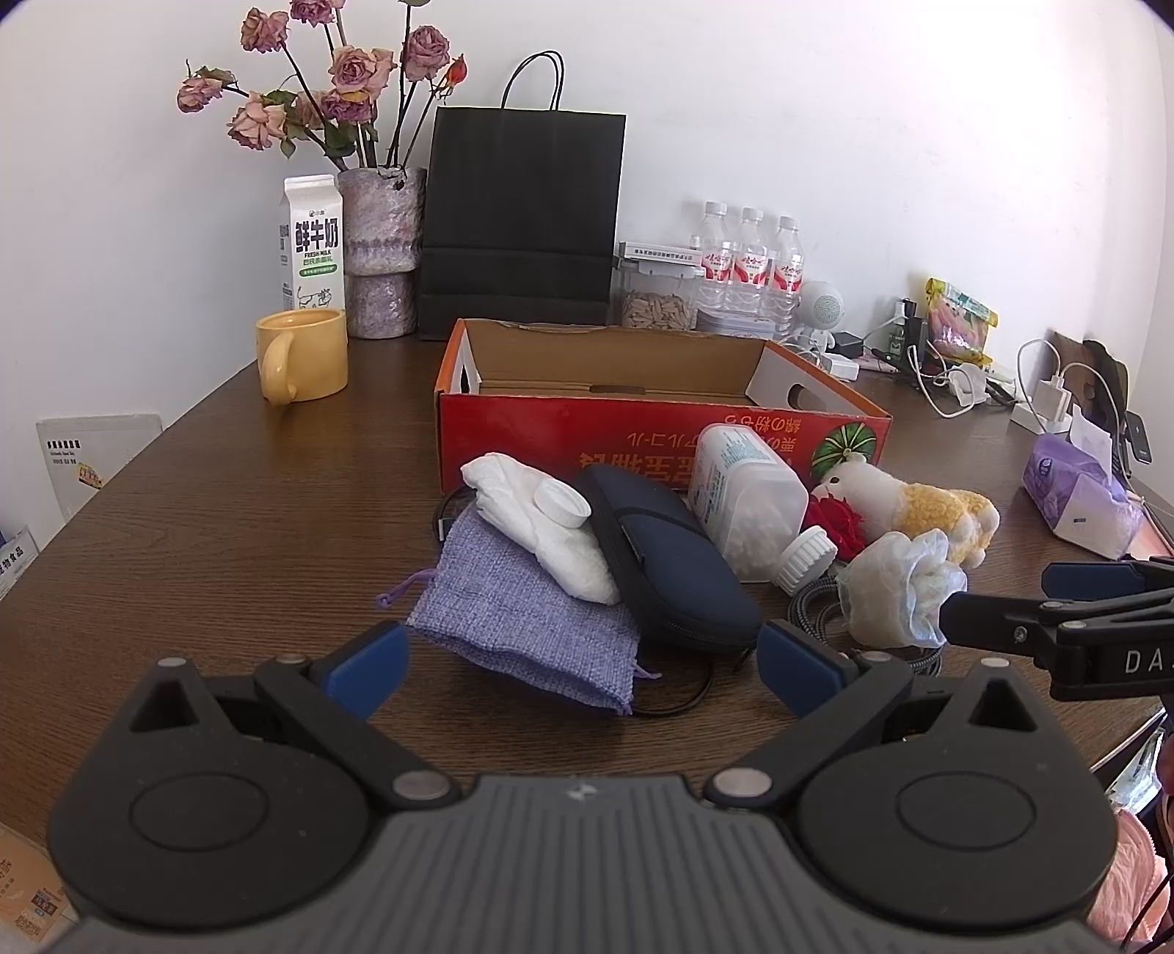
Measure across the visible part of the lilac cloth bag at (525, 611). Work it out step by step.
Real size: about 9.1 cm
Edge pixels: (437, 567), (638, 667)
Size in the image = sqrt((638 - 437)^2 + (667 - 567)^2) = 225 px
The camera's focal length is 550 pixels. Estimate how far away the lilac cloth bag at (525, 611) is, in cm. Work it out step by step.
Distance = focal length * real size / size in the image = 550 * 9.1 / 225 = 22.2 cm
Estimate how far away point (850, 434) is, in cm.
36.8
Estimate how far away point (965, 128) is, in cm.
68.5
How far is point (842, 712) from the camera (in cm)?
7.2
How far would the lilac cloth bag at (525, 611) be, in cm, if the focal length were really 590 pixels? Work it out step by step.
Distance = focal length * real size / size in the image = 590 * 9.1 / 225 = 23.9 cm
